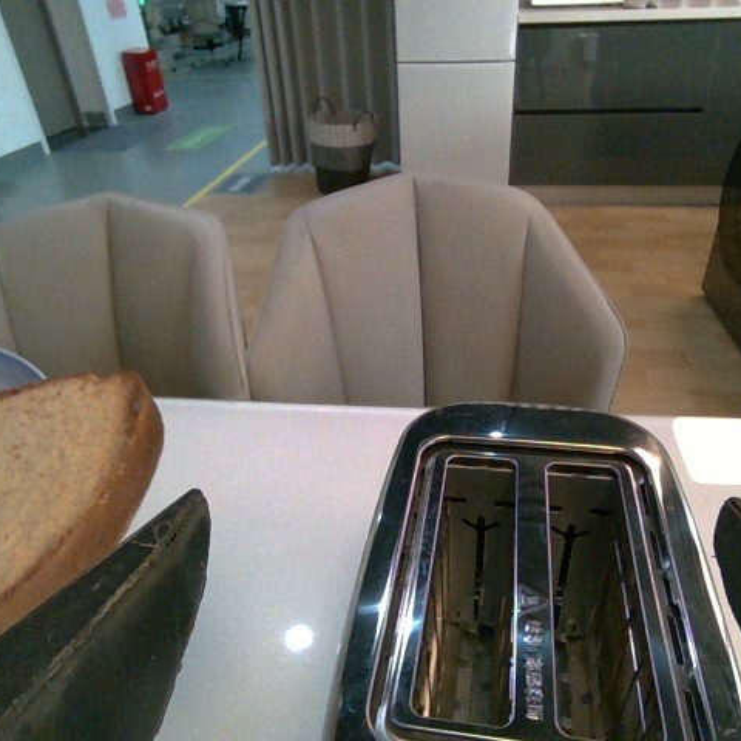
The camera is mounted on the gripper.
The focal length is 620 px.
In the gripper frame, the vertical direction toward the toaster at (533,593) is down.
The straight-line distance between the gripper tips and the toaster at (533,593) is 18.2 cm.
